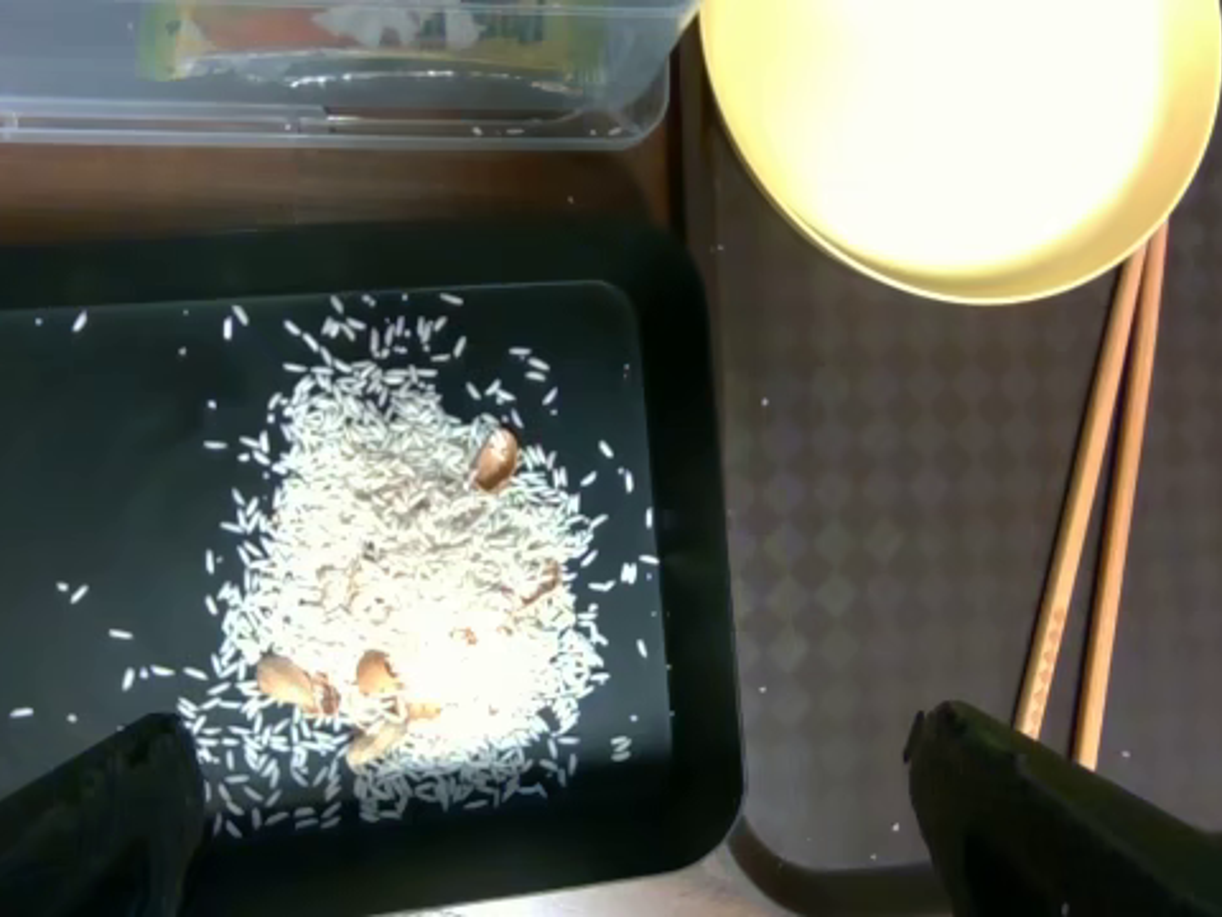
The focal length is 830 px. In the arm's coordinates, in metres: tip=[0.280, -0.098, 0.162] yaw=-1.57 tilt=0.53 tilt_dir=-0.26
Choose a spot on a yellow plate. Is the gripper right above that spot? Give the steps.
Yellow plate: at (968, 136)
Going straight down, the gripper lands at: (464, 595)
Offset right in the image ≈ 0.173 m
Offset up in the image ≈ 0.158 m
Image right, in the arm's axes = (cos(yaw), sin(yaw)) = (cos(-1.57), sin(-1.57)) = (0.001, -1.000)
Image up, in the arm's axes = (-sin(yaw), cos(yaw)) = (1.000, 0.001)
Move = offset right × image right + offset up × image up = 0.173 × (0.001, -1.000) + 0.158 × (1.000, 0.001) = (0.158, -0.173) m
New position = tip + move = (0.280, -0.098) + (0.158, -0.173) = (0.438, -0.271) m
Length of the move = √(0.158² + (-0.173)²) = 0.234 m
Lined up (within 0.02 m)? 0.234 ≥ 0.02, so no
